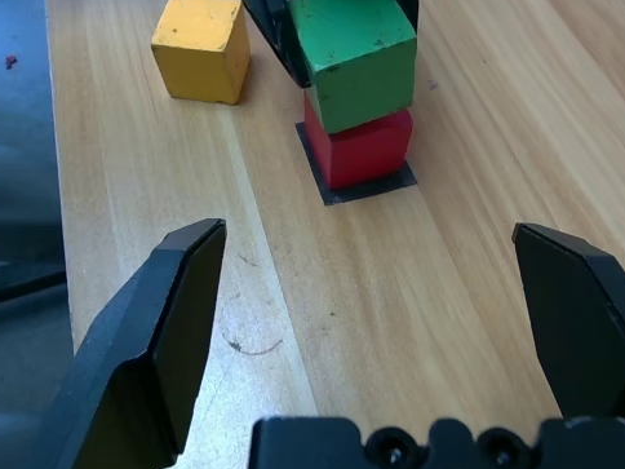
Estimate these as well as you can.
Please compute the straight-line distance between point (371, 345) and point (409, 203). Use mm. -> Around 74 millimeters.
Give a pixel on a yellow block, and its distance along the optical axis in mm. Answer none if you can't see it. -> (202, 44), 247 millimeters
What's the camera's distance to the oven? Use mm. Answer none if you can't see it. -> none
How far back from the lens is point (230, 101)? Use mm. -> Around 276 millimeters.
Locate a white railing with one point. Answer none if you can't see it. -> none
